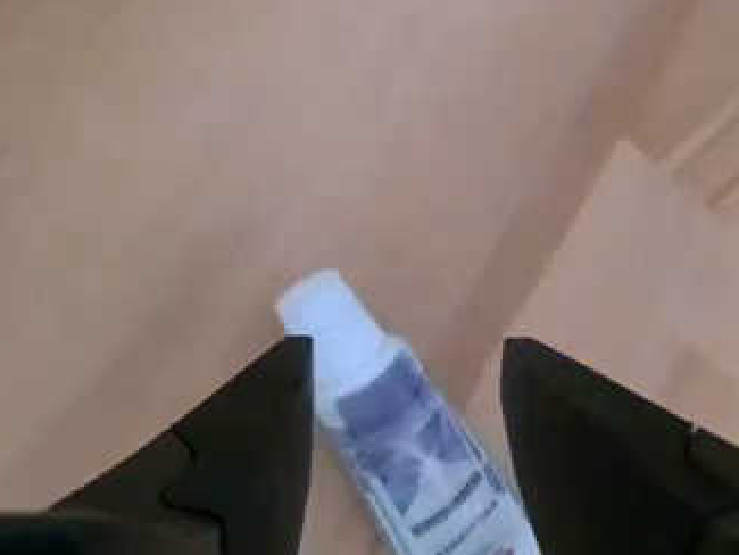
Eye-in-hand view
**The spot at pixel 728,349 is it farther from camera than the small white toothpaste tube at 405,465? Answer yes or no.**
yes

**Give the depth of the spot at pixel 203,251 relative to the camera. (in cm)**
about 15.8 centimetres

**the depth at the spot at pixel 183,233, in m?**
about 0.157 metres

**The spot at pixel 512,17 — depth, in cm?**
about 18.4 centimetres

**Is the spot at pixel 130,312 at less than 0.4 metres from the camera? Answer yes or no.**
yes

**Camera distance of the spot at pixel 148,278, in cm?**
about 15.4 centimetres

